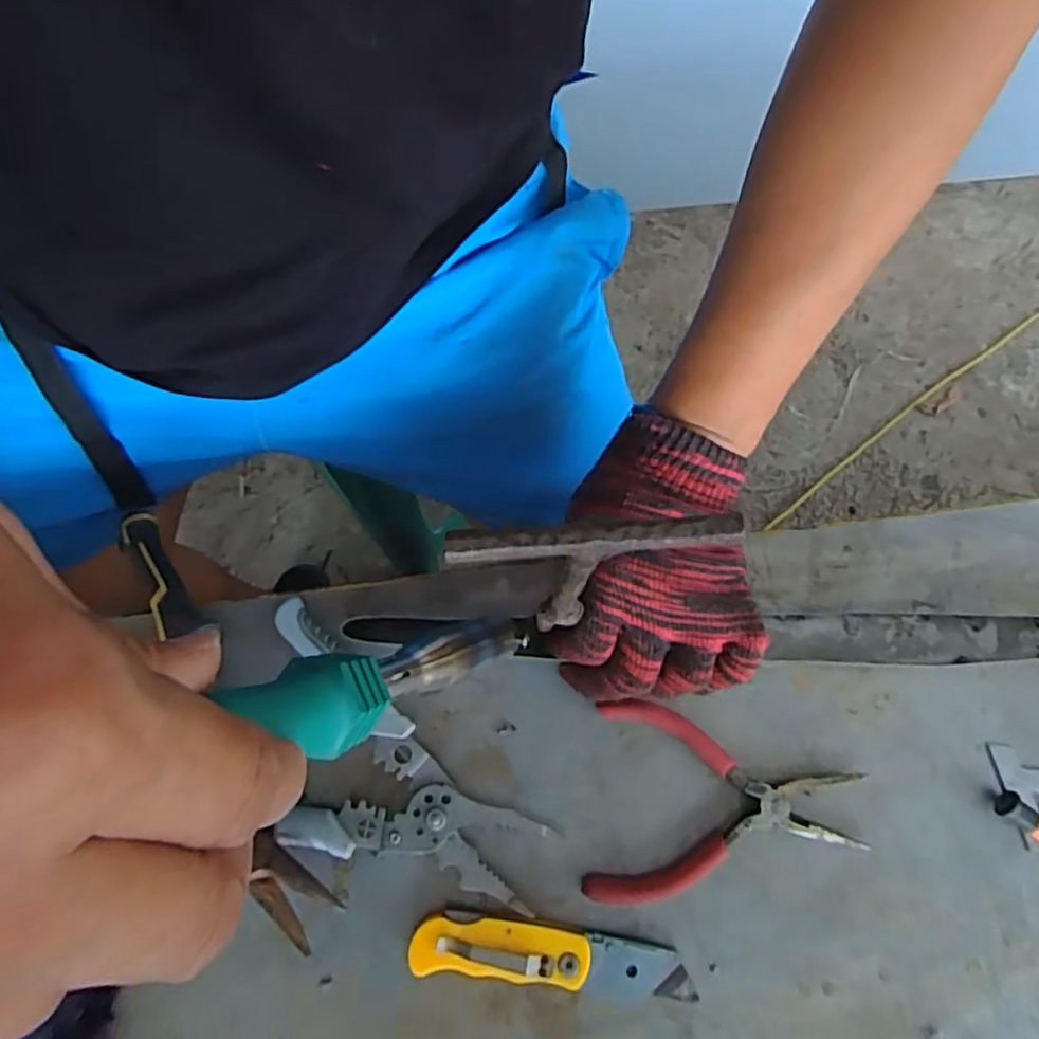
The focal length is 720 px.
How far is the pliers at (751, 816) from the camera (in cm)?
38.5
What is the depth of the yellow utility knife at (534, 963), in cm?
36.8
